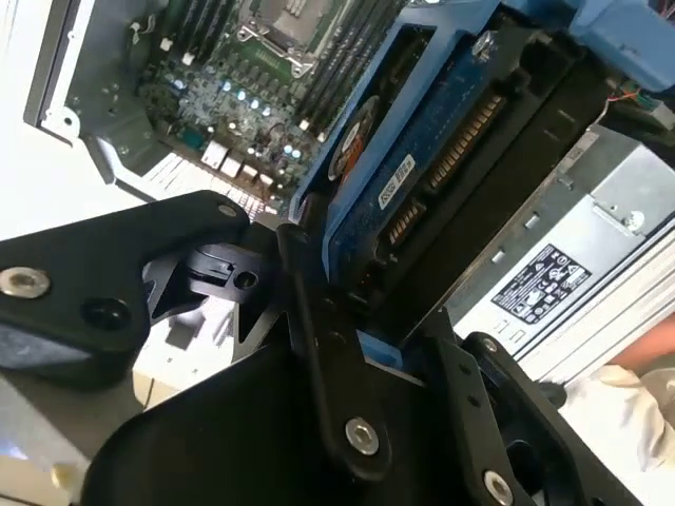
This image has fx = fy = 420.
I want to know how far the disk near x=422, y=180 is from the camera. 9.6 cm
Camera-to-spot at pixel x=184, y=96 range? 38.9 cm
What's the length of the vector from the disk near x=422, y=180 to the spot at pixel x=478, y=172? 1.2 cm
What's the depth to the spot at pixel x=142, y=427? 5.8 cm
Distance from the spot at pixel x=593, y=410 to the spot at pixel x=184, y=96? 74.8 cm
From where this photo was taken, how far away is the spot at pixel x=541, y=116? 8.5 cm
